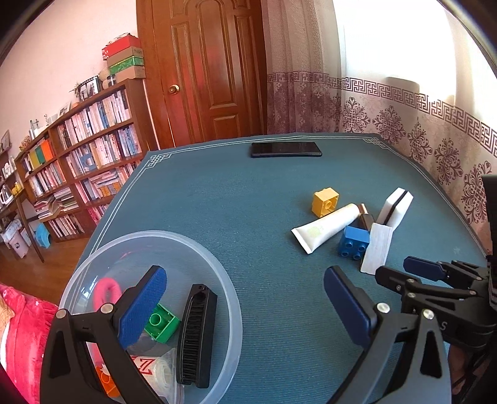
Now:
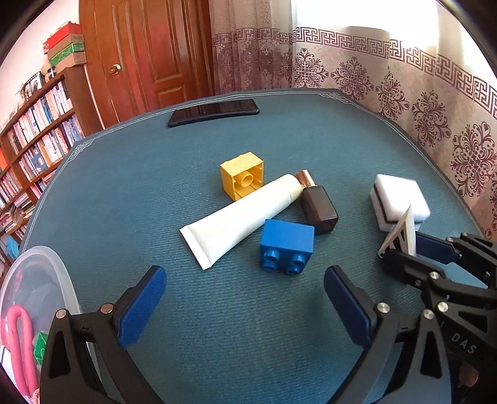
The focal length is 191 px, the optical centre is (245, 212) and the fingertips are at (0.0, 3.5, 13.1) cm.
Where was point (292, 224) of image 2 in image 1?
[359, 229]
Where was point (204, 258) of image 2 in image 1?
[308, 248]
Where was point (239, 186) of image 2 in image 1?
[324, 208]
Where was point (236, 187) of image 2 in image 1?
[323, 209]
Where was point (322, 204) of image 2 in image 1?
[372, 223]
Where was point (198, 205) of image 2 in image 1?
[296, 218]
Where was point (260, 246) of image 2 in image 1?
[340, 242]
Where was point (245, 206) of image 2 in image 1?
[330, 219]
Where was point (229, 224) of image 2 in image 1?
[322, 229]
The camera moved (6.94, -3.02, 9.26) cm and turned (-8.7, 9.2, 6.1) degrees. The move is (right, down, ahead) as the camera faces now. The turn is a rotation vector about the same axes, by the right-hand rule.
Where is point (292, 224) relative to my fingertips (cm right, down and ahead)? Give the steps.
Same point in image 1: (359, 229)
Lens distortion: large, but it has little effect on this depth
With the camera's turn undone = (359, 229) rotated by (8.7, -9.2, -6.1) degrees = (321, 190)
Parallax in y = 190 - 224 = -34 px
Pixels from centre = 190 - 212 = -22 px
Depth = (focal length × move down - pixels from centre × move ahead) / parallax = (191 × (-3.02) - (-22) × 9.26) / (-34) = (-576.82 - (-203.72)) / (-34) = -373.1 / (-34) = 11.0 cm
Right of the camera = (x - centre x) × depth / focal length = (292 - 245) × 11.0 / 191 = 2.7 cm
Down from the camera = (y - centre y) × depth / focal length = (224 - 212) × 11.0 / 191 = 0.7 cm
From the fingertips = (right, down, depth) - fingertips = (2.7, 0.7, 11.0) - (0.0, 3.5, 13.1) = (2.7, -2.8, -2.1) cm
Between the fingers? no
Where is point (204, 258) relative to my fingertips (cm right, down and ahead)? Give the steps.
Same point in image 1: (308, 248)
Lens distortion: too large to triangulate
Depth ≈ 13.0 cm
Right of the camera = (x - centre x) × depth / focal length = (204 - 245) × 13.0 / 191 = -2.8 cm
Down from the camera = (y - centre y) × depth / focal length = (258 - 212) × 13.0 / 191 = 3.1 cm
From the fingertips = (right, down, depth) - fingertips = (-2.8, 3.1, 13.0) - (0.0, 3.5, 13.1) = (-2.8, -0.4, -0.1) cm
Between the fingers? maybe
